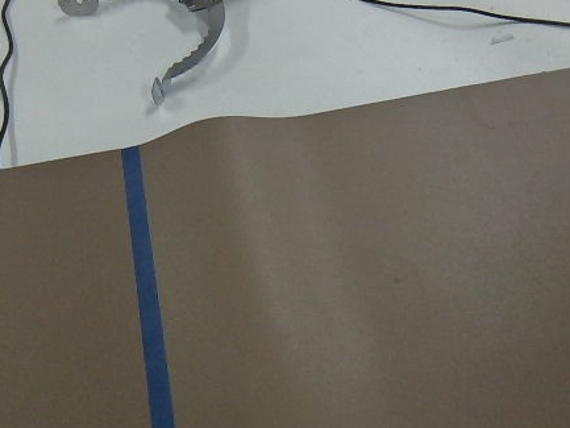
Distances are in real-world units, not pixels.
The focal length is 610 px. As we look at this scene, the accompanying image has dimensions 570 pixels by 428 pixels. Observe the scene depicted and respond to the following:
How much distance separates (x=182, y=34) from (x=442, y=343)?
15.16 inches

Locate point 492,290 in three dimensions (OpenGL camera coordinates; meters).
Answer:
(0.102, -0.037, -0.296)

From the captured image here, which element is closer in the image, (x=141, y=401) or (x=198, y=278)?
(x=141, y=401)

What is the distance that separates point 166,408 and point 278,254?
0.301 feet

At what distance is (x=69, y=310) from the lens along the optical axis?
0.30 m

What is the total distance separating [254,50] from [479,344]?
1.144 ft

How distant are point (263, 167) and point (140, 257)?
0.08m

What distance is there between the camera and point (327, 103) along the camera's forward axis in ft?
1.66

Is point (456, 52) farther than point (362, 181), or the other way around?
point (456, 52)

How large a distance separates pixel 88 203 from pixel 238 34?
0.906 feet

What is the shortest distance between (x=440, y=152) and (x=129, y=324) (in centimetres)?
19.0

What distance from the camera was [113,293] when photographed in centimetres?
30.1

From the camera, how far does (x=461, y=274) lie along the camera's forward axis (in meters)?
0.30

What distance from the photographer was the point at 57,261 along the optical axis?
312 mm

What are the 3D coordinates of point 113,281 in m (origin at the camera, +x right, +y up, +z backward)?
(-0.085, -0.033, -0.305)

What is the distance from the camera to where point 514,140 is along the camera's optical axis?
1.137 ft

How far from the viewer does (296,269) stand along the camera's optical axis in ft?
1.00

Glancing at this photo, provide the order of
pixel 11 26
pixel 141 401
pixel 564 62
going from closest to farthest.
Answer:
pixel 141 401 → pixel 564 62 → pixel 11 26

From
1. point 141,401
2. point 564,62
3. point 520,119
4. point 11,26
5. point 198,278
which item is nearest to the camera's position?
point 141,401

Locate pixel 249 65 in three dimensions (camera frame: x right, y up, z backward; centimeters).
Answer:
(-3.0, 12.6, -53.1)

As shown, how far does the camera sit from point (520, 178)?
332 mm

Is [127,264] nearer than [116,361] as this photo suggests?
No

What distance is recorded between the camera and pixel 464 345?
281 millimetres
